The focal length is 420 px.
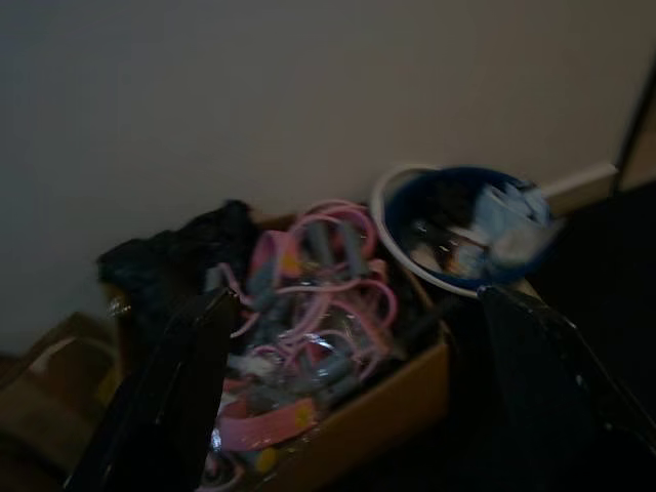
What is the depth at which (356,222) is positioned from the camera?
72.3 cm

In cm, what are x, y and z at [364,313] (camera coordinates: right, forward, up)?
(4.8, 63.9, -10.5)

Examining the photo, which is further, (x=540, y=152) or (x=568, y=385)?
(x=540, y=152)

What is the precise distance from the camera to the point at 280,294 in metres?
0.63

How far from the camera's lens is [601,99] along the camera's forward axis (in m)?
0.88

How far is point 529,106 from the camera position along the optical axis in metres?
0.84

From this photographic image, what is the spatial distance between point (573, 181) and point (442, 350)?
660 millimetres

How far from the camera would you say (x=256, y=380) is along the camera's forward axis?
2.001 ft

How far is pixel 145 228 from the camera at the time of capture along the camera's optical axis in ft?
2.54

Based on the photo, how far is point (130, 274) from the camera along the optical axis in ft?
2.25

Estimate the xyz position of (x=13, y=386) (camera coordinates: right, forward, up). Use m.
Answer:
(-0.558, 0.727, -0.250)

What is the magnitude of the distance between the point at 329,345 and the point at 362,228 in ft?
0.70

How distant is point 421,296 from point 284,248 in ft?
0.75

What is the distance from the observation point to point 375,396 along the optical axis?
581 mm

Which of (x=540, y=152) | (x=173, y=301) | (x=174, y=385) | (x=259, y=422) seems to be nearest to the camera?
(x=174, y=385)

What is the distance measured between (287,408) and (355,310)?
0.17 m

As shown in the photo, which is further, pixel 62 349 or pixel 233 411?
pixel 62 349

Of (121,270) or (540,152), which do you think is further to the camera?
(540,152)

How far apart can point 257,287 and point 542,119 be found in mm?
680

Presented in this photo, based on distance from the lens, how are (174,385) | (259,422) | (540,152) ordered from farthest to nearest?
1. (540,152)
2. (259,422)
3. (174,385)

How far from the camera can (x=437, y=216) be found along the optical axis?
31.73 inches

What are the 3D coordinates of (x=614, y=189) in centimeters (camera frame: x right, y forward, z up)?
(71.6, 106.3, 14.0)

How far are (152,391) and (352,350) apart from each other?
0.55 meters
